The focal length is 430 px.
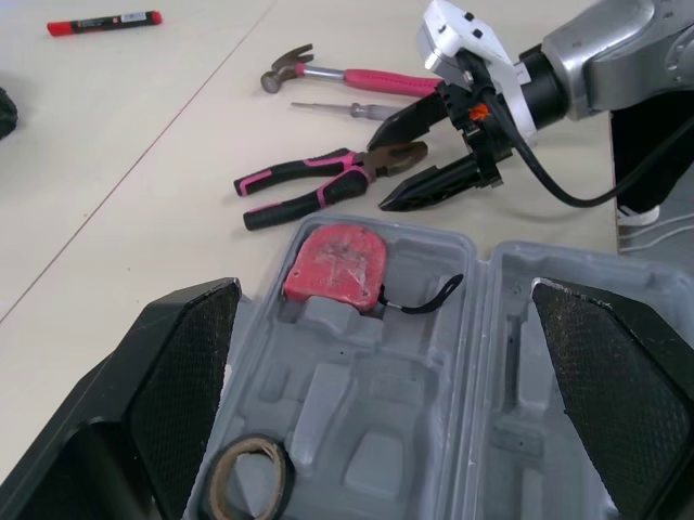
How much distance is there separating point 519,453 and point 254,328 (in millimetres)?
156

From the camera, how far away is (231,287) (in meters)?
0.096

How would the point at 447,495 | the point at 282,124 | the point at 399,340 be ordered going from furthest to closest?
the point at 282,124, the point at 399,340, the point at 447,495

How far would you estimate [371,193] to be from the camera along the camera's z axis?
0.333 metres

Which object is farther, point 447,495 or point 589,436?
point 447,495

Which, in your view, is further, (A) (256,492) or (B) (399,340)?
(B) (399,340)

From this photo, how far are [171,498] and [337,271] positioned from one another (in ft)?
0.665

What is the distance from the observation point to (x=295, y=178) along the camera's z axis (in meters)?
0.343

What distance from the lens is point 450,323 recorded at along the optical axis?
0.248m

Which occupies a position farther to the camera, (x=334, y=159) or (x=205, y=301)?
(x=334, y=159)

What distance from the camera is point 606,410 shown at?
0.242 ft

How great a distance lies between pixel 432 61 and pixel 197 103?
0.900 feet

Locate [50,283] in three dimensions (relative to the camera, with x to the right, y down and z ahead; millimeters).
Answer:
(-218, 17, 306)

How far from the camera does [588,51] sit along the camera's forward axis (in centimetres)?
25.4

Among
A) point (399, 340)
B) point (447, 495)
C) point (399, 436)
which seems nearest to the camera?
point (447, 495)

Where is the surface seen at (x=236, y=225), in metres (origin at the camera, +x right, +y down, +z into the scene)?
(-0.085, -0.026, 0.324)

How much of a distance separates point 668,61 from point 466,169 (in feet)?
0.427

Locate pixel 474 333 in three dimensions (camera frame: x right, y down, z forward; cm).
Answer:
(7.1, 4.1, 23.9)

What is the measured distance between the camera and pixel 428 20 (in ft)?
0.831

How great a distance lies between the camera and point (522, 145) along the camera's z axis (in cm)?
24.4

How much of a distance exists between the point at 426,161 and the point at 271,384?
21.6cm

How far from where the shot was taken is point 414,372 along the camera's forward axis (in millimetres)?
240

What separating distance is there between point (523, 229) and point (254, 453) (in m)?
0.225
